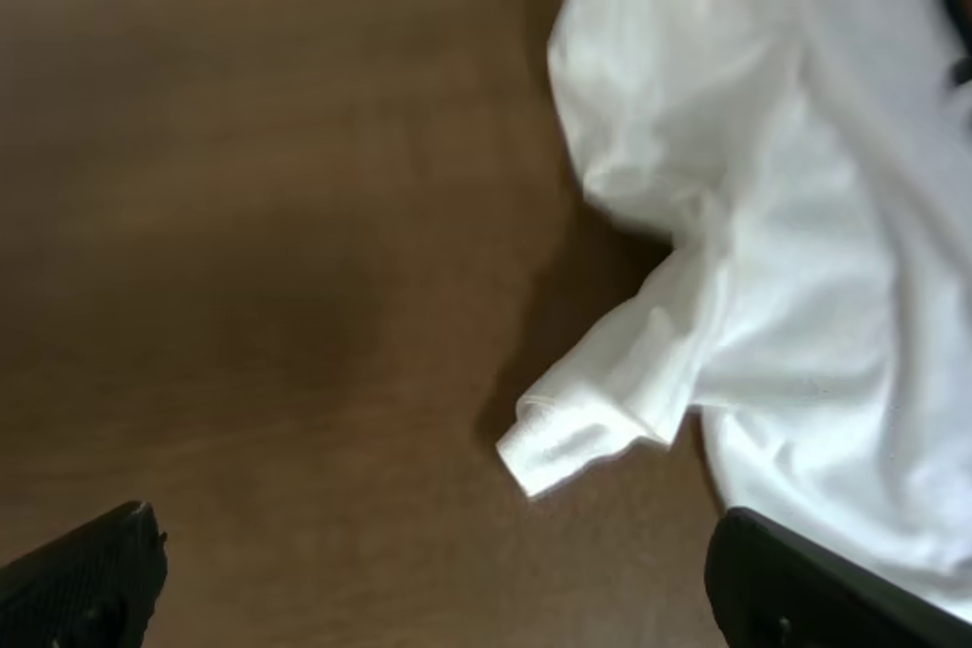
fingertip plane to the loose white sleeve at (602, 405) - 8.9 centimeters.
